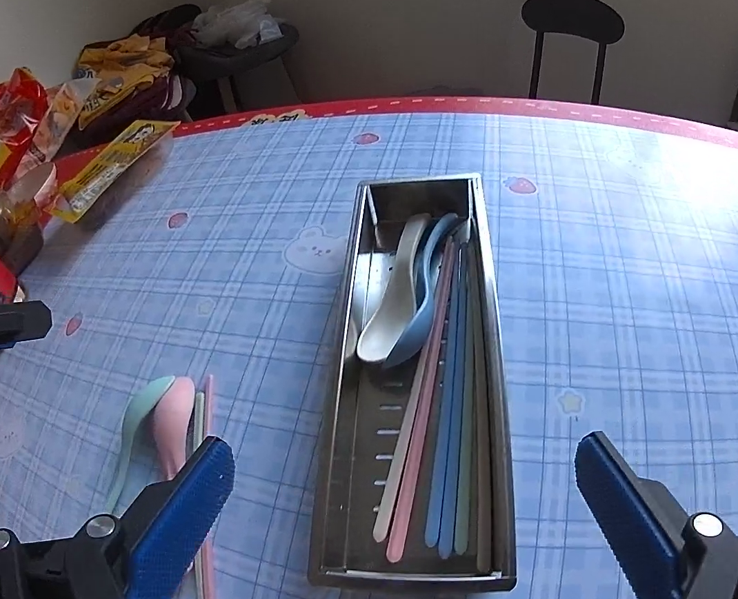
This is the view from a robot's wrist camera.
What's the additional depth of the point at column 565, row 111 compared with the point at column 658, row 311? No need to be exact. roughly 18 cm
Could you tell me how far apart the point at column 271, row 496 and the tray seen at column 335, row 477 really are? No need to be exact. roughly 6 cm
Depth estimate for the tray seen at column 335, row 477, please. No need to be exact. roughly 21 cm
Quick one: depth of the point at column 271, row 496? No need to be exact. roughly 24 cm
